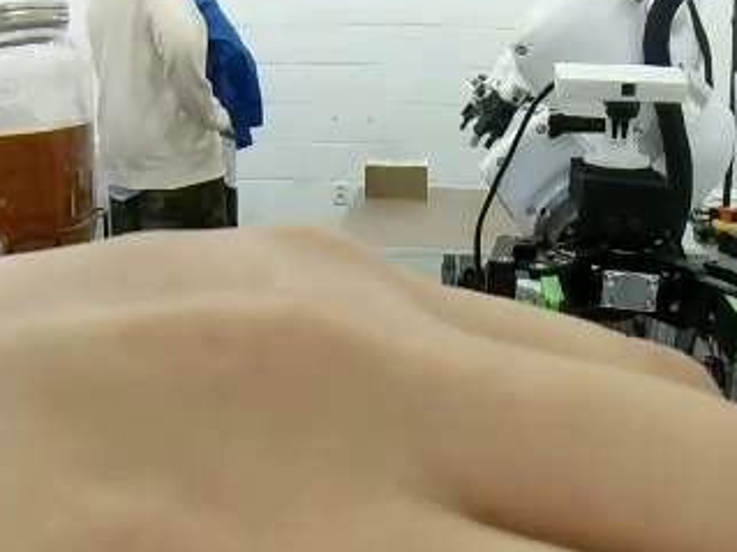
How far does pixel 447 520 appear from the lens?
7.2 cm

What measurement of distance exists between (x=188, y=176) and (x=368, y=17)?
2.115 metres

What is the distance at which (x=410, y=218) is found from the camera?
261.2 centimetres

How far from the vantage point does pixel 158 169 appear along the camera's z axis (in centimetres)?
207.5

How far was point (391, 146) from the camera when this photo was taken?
408.5cm

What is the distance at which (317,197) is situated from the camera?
414.5cm

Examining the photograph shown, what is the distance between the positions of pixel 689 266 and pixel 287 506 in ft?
1.282

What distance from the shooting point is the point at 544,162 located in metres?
0.504

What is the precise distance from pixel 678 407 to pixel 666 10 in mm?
533

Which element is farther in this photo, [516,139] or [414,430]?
[516,139]

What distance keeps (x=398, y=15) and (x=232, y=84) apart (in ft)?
5.495

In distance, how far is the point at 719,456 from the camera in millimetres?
73

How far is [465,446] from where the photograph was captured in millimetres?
74

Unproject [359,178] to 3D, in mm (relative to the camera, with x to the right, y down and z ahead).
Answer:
(-47, -485, 4126)

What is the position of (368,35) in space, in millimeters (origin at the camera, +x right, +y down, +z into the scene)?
(-7, -1168, 3937)

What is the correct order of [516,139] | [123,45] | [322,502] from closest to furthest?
[322,502], [516,139], [123,45]

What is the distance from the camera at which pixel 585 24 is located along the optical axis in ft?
1.780

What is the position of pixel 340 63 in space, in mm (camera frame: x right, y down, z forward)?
(-138, -1036, 3969)

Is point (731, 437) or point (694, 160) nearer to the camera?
point (731, 437)

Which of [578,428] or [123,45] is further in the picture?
[123,45]

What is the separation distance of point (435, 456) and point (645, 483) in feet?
0.065

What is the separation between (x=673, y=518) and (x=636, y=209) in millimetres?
400

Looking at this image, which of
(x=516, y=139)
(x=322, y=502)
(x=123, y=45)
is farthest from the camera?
(x=123, y=45)
